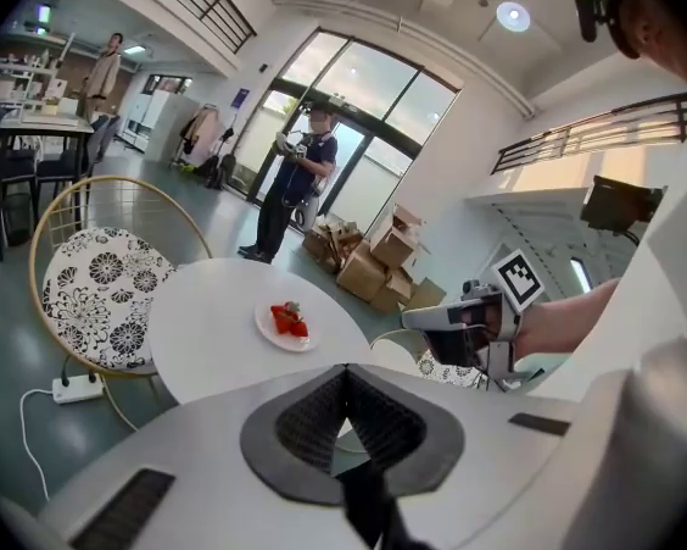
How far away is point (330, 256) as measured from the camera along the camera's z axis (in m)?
2.917

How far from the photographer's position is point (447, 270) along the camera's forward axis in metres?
3.426

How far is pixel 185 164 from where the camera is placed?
9.075ft

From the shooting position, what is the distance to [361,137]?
310.1cm

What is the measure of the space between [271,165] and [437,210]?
3421 millimetres

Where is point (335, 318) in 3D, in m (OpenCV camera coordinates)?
(-0.023, 0.126, 0.518)

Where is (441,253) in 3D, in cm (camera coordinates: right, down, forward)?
(191.0, -43.0, 334.2)

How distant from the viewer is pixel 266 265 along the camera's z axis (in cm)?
55.0

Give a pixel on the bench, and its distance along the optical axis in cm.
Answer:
(200, 320), 26.3 cm

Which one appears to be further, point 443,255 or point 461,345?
point 443,255

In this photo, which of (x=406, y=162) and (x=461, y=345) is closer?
(x=461, y=345)

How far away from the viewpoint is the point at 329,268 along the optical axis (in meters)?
2.924

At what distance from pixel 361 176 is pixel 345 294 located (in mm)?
2333

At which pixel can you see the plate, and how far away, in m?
(301, 344), 0.353 m

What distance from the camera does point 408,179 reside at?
3038 millimetres

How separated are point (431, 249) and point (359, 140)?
99.74 inches

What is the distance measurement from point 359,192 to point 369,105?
178.6 cm

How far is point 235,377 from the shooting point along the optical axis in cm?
22.4

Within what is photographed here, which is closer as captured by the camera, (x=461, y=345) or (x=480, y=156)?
(x=461, y=345)
